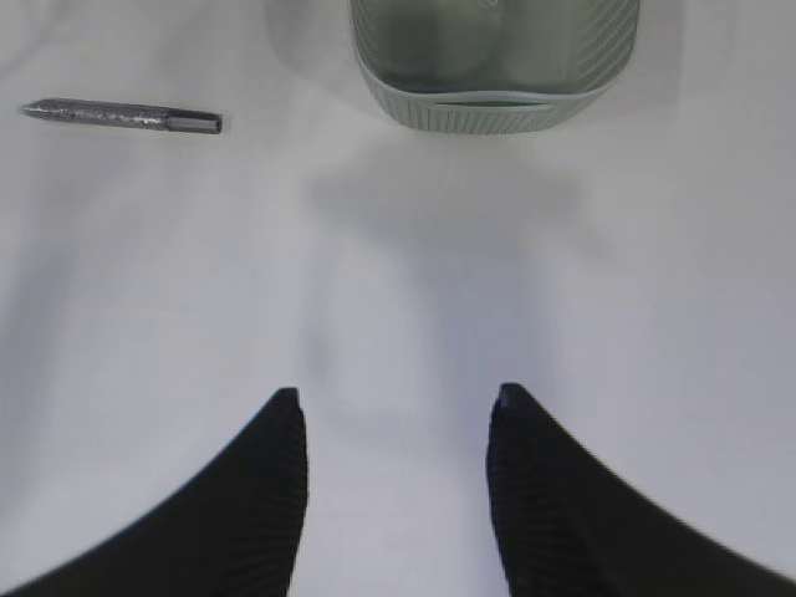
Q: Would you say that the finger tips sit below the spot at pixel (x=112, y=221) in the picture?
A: yes
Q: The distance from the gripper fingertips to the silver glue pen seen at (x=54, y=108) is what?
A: 38.5 cm
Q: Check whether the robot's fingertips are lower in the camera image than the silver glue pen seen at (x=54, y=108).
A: yes
